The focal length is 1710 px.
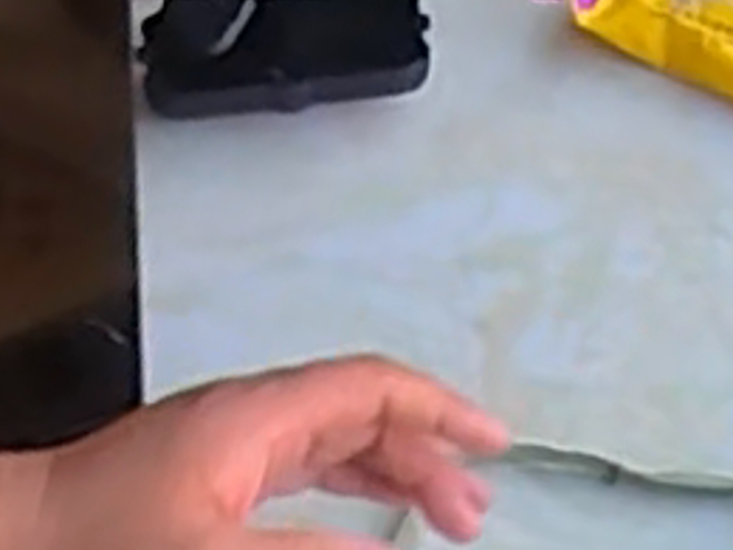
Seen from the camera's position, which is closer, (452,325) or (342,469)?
(342,469)

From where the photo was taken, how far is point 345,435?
0.49 m

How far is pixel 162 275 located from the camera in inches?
24.69

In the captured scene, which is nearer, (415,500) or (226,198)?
(415,500)

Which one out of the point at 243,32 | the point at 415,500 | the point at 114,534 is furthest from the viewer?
the point at 243,32

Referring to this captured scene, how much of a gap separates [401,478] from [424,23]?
23.8cm

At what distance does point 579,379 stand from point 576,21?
161 millimetres

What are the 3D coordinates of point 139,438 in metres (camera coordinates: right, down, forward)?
(-0.060, 0.043, 0.456)

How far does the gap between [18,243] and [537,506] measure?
0.74 m

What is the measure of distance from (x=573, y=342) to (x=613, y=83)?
12.7cm

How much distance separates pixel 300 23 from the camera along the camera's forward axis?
27.06 inches

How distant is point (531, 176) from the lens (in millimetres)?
652

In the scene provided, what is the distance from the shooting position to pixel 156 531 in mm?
436

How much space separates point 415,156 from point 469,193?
0.03 meters

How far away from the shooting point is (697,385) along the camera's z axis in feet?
1.93

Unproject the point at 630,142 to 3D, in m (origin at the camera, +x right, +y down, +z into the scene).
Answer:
(0.102, -0.051, 0.658)

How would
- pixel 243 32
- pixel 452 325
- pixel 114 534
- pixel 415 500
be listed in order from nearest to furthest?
pixel 114 534, pixel 415 500, pixel 452 325, pixel 243 32

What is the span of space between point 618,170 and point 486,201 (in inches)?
2.10

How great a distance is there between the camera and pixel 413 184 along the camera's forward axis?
0.66 metres

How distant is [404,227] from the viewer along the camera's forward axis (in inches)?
25.23

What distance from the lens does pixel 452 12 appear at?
69.8cm

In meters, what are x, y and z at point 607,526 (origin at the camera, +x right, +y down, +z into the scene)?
(0.078, 0.082, 0.550)

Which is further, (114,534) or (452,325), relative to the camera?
(452,325)
